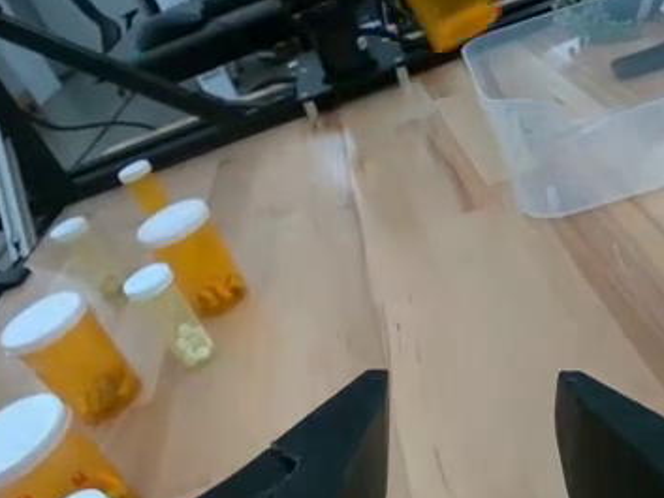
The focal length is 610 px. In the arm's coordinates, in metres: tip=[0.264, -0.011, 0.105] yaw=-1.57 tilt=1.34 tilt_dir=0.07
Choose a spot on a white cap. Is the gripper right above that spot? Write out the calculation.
White cap: pixel (15, 438)
Where the gripper would land: below the image
Offset right in the image ≈ -0.199 m
Offset up in the image ≈ 0.086 m
Image right, in the arm's axes = (cos(yaw), sin(yaw)) = (cos(-1.57), sin(-1.57)) = (0.001, -1.000)
Image up, in the arm's axes = (-sin(yaw), cos(yaw)) = (1.000, 0.001)
Move = offset right × image right + offset up × image up = -0.199 × (0.001, -1.000) + 0.086 × (1.000, 0.001) = (0.086, 0.199) m
New position = tip + move = (0.264, -0.011) + (0.086, 0.199) = (0.350, 0.188) m
Length of the move = √(0.086² + 0.199²) = 0.217 m
Lined up (within 0.02 m)? 0.217 ≥ 0.02, so no
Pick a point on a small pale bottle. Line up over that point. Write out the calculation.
Small pale bottle: pixel (149, 288)
Where the gripper would land: below the image
Offset right in the image ≈ -0.184 m
Offset up in the image ≈ 0.190 m
Image right, in the arm's axes = (cos(yaw), sin(yaw)) = (cos(-1.57), sin(-1.57)) = (0.001, -1.000)
Image up, in the arm's axes = (-sin(yaw), cos(yaw)) = (1.000, 0.001)
Move = offset right × image right + offset up × image up = -0.184 × (0.001, -1.000) + 0.190 × (1.000, 0.001) = (0.190, 0.184) m
New position = tip + move = (0.264, -0.011) + (0.190, 0.184) = (0.454, 0.173) m
Length of the move = √(0.190² + 0.184²) = 0.264 m
Lined up before moving (within 0.02 m)? 0.264 ≥ 0.02, so no
